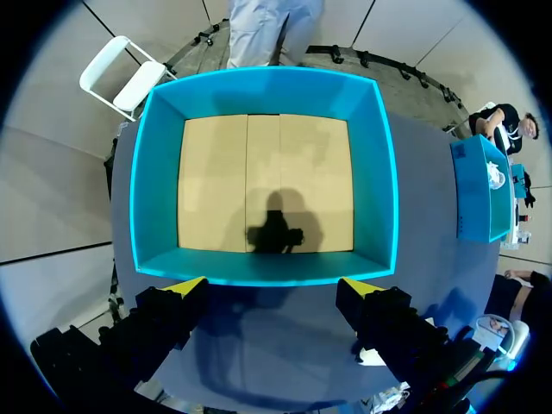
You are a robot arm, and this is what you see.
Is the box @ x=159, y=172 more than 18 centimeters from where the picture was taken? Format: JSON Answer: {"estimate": true}
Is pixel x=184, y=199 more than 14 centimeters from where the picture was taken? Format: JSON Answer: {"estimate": true}
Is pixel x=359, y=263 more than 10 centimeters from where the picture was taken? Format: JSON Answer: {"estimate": true}
